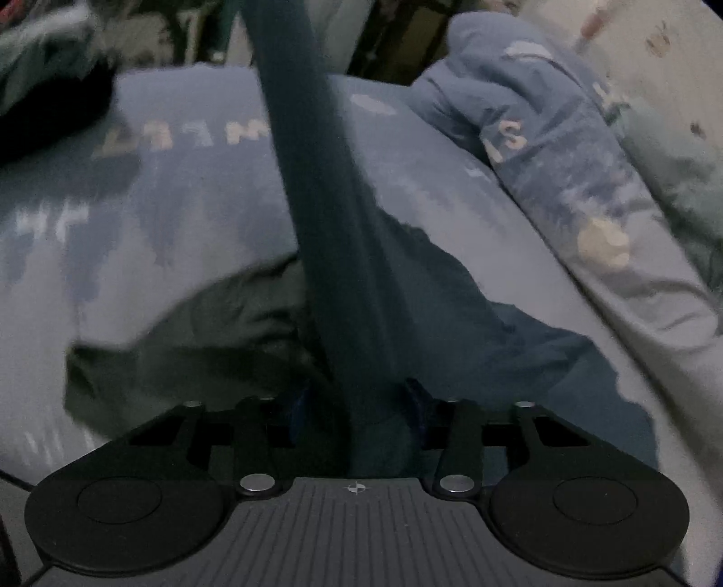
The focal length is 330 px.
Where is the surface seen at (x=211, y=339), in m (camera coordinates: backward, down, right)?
(-0.180, 0.021, -0.081)

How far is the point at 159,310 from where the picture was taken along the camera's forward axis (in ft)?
0.62

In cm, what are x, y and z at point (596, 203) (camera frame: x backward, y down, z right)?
(-34.3, -12.7, 30.6)

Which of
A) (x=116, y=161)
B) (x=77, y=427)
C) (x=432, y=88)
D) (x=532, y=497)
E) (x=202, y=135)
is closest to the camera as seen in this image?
(x=532, y=497)

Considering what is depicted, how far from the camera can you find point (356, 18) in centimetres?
73.4

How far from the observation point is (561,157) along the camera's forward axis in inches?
14.55

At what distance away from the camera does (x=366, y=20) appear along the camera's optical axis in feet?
2.47

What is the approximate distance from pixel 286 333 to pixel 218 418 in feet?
0.38

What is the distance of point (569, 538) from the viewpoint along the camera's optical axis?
0.119 ft

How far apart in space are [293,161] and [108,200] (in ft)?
0.73

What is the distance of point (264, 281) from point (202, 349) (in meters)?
0.07

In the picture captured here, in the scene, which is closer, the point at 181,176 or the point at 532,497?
the point at 532,497

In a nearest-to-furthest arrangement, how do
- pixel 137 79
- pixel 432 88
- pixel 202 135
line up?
1. pixel 202 135
2. pixel 137 79
3. pixel 432 88

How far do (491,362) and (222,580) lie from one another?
0.22m

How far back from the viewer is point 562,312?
1.096 feet

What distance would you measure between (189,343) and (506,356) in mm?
211

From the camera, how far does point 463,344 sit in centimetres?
22.8

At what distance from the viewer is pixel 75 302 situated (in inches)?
6.54

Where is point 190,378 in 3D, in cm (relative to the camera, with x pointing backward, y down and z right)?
(-16.3, 4.0, -8.7)

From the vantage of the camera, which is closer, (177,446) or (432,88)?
(177,446)

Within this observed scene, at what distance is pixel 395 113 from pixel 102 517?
62.3 centimetres

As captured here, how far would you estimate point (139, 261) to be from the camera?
0.20 metres

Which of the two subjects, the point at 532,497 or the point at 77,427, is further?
the point at 77,427
